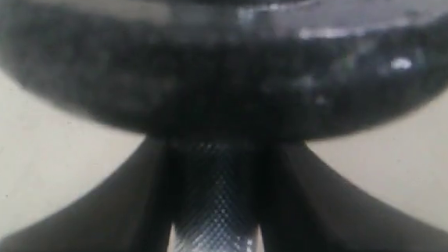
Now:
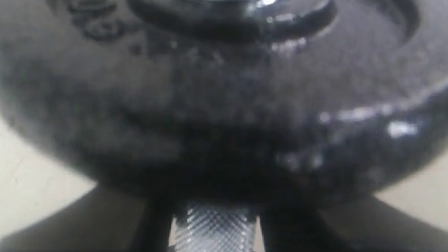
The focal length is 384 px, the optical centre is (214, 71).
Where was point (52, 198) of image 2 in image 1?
[27, 187]
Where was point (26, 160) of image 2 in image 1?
out of view
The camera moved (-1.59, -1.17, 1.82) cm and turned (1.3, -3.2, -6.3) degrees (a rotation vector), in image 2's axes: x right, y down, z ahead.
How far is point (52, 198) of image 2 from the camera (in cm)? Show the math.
Match in image 1: (27, 187)
Lens distortion: small
With the camera's turn undone = (27, 187) rotated by (-1.3, 3.2, 6.3) degrees = (40, 174)
Disparity in y = 174 - 198 = -24 px
Pixels from centre = 174 - 71 = 103 px
Depth = (focal length * move down - pixels from centre * move ahead) / disparity = (384 * (-1.17) - 103 * 1.82) / (-24) = (-449.28 - 187.46) / (-24) = -636.74 / (-24) = 26.5 cm
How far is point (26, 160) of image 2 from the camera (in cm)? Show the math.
Match in image 1: out of view, so can't triangulate
Depth by eye ≈ 26.8 cm
